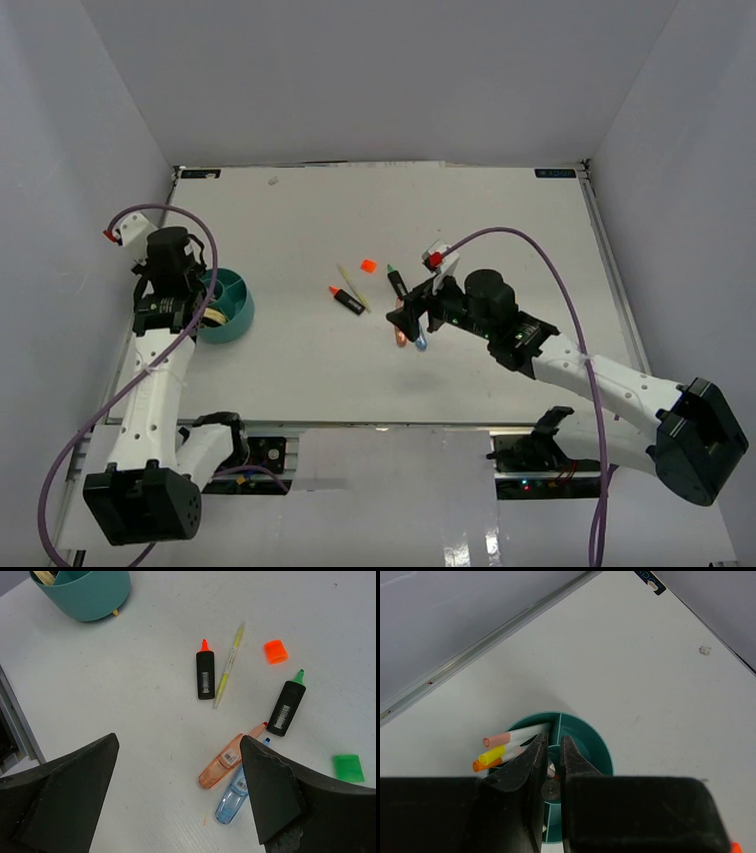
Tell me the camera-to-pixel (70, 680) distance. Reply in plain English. Depth: 39.6 cm.
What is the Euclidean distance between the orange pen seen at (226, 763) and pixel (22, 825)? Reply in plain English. About 24.1 cm.
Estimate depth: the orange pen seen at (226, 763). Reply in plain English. The orange pen seen at (226, 763) sits about 28.6 cm away.
